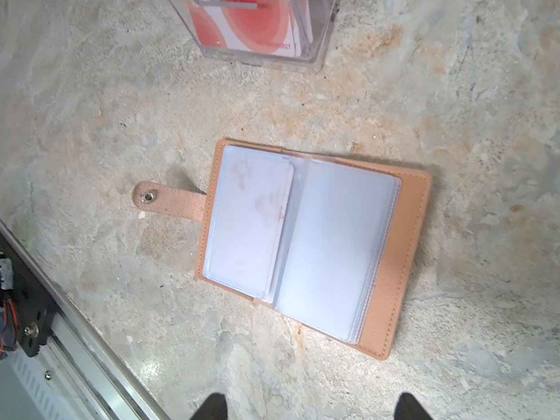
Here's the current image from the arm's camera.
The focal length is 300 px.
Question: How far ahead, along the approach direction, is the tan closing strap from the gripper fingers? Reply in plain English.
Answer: Roughly 164 mm ahead of the tips.

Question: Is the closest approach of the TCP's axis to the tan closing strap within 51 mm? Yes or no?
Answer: no

